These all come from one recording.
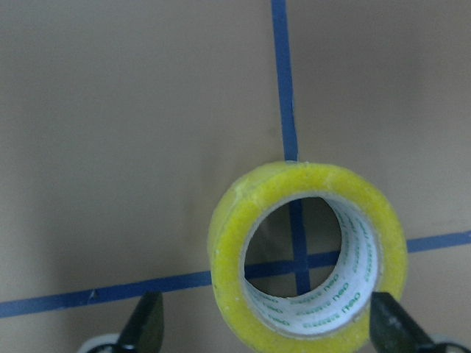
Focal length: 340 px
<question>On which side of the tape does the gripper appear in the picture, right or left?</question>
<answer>left</answer>
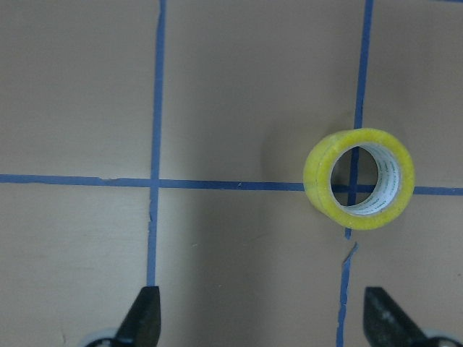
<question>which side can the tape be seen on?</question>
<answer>right</answer>
